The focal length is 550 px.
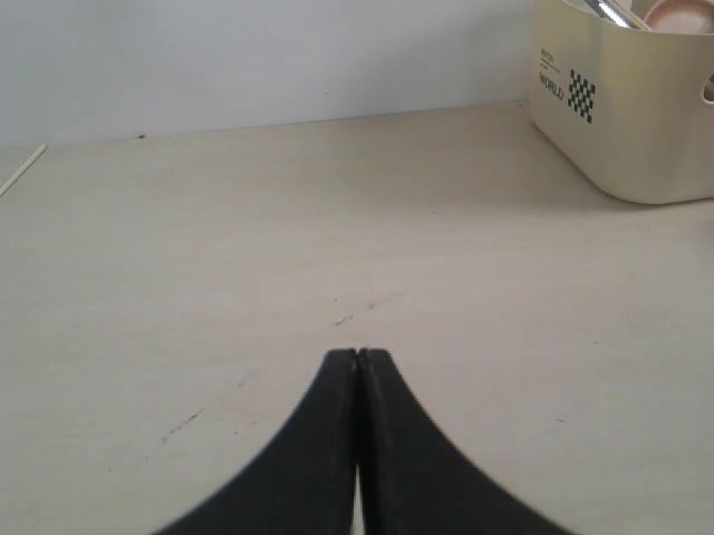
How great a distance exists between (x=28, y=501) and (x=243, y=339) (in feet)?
0.475

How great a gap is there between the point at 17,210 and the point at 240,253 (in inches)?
10.26

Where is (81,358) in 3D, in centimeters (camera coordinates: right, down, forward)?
(-18.4, 7.8, 37.4)

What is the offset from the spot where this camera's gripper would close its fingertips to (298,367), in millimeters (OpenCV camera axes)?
(-37, 47, 229)

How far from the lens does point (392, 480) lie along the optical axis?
7.0 centimetres

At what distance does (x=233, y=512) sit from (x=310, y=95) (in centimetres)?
62.0

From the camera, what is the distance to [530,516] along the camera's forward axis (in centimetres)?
6.2

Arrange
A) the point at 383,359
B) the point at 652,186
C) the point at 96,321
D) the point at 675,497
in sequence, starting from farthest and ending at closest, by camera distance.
the point at 652,186, the point at 96,321, the point at 675,497, the point at 383,359

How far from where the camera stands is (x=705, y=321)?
34.9cm

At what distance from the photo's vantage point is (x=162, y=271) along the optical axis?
0.446 meters

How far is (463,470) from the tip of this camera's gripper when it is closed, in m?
0.049

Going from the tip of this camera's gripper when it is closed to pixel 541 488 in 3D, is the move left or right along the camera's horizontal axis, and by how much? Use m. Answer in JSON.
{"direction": "right", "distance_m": 0.089}

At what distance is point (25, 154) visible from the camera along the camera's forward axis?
660mm

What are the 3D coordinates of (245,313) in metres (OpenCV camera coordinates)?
(-0.078, 0.051, 0.394)

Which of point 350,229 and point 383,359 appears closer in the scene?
point 383,359

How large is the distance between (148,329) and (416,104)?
0.414 meters

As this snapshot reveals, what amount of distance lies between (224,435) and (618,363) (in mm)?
233

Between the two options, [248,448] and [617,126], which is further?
[617,126]

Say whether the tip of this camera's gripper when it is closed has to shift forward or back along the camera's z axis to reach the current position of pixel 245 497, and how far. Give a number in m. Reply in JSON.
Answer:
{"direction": "back", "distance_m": 0.055}

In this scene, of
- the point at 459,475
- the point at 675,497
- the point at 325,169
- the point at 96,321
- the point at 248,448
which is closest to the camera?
the point at 459,475

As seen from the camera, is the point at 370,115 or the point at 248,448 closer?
the point at 248,448

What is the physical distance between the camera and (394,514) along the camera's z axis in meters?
0.062

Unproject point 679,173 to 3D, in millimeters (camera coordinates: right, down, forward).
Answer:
(253, -54, 432)

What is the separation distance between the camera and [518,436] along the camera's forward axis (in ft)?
0.966

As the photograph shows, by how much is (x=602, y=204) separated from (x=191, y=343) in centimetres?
34.8

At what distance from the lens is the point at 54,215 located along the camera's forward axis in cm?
53.6

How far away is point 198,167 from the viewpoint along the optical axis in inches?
23.39
